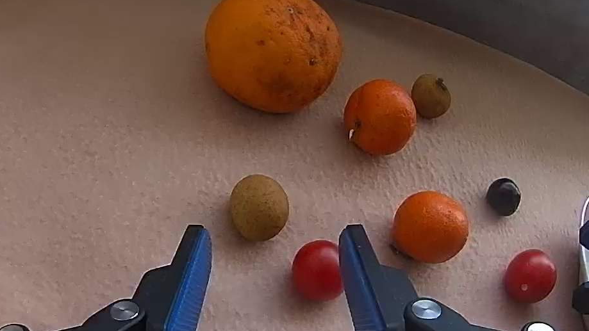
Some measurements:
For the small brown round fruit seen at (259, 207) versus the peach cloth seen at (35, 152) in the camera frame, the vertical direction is down.
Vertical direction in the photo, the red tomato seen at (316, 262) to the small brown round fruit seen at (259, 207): up.
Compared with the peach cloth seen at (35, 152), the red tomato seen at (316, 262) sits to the right in the photo.
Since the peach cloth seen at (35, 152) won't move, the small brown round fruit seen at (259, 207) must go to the left in the image to meet it.
